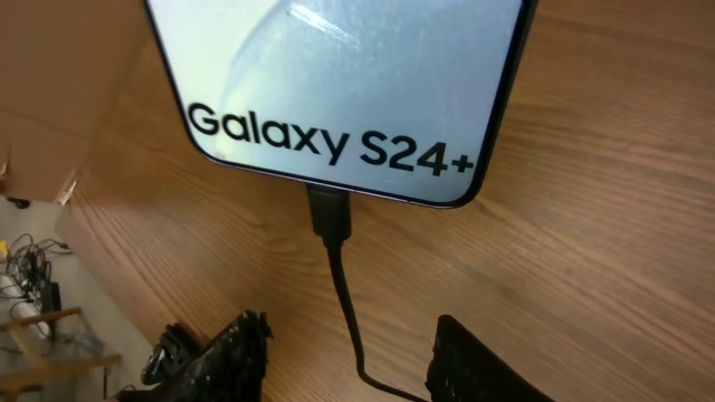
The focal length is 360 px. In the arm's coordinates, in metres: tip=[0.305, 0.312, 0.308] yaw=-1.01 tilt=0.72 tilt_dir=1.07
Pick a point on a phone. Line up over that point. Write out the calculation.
Phone: at (341, 94)
Where the gripper would land: (475, 284)
Offset right in the image ≈ 0.009 m, ignoring height (the point only appears left of the landing spot because of the viewpoint)
Offset up in the image ≈ 0.051 m
Image right, in the arm's axes = (cos(yaw), sin(yaw)) = (cos(-1.01), sin(-1.01)) = (0.532, -0.847)
Image up, in the arm's axes = (-sin(yaw), cos(yaw)) = (0.847, 0.532)
Move = offset right × image right + offset up × image up = 0.009 × (0.532, -0.847) + 0.051 × (0.847, 0.532) = (0.048, 0.020) m
Target = tip + move = (0.305, 0.312) + (0.048, 0.020) = (0.353, 0.332) m
Distance to move = √(0.048² + 0.020²) = 0.052 m
Already lined up (within 0.02 m)? 0.052 ≥ 0.02, so no
